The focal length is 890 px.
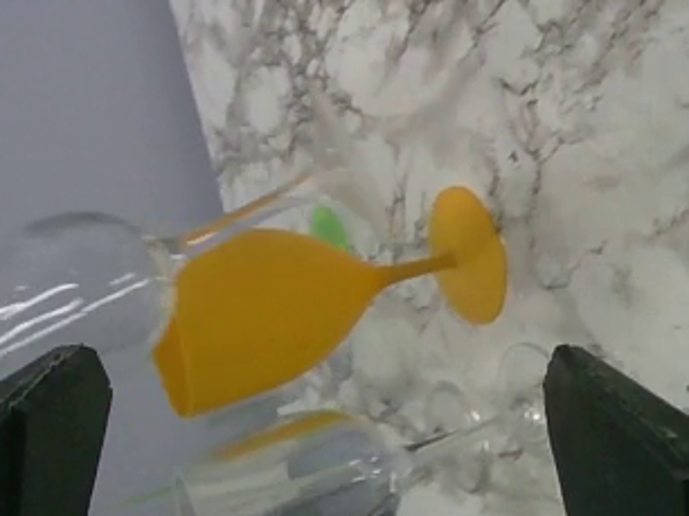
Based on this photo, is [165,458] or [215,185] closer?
[165,458]

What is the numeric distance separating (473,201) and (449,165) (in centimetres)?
2.7

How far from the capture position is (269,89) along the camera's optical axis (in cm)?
69.6

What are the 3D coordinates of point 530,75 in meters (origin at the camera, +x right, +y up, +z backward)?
(0.082, 0.080, -0.386)

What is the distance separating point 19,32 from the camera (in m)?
0.916

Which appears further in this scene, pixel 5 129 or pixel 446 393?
pixel 5 129

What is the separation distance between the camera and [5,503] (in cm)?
10.7

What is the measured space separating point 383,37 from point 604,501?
422 mm

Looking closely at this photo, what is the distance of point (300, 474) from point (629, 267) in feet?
0.528

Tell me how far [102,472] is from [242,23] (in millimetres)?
445

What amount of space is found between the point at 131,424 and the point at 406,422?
1.245ft

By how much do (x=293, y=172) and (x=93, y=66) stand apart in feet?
1.186

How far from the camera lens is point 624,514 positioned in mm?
104

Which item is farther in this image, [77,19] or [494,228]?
[77,19]

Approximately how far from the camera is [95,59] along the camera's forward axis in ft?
3.072

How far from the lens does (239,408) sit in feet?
2.978

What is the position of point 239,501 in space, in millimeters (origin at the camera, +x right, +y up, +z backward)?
(-43, -99, -362)

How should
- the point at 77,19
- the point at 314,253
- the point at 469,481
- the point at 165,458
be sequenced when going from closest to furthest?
the point at 314,253 < the point at 469,481 < the point at 165,458 < the point at 77,19

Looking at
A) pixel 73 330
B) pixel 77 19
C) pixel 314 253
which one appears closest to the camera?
pixel 73 330

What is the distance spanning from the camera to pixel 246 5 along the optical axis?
2.310 ft

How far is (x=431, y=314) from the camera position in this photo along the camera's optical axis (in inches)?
20.68

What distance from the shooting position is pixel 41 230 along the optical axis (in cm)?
33.6

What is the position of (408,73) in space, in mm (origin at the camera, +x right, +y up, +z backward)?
(36, 102, -488)
